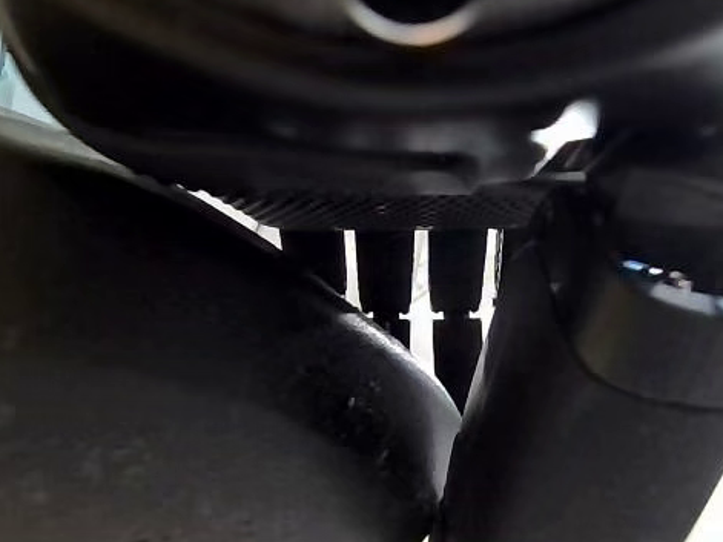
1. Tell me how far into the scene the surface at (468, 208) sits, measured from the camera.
It's roughly 3.0 inches from the lens.
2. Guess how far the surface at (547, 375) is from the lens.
2.4 inches from the camera.
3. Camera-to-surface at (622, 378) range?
It's 2.2 inches away.
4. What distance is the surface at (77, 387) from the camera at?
That's 2.6 inches.
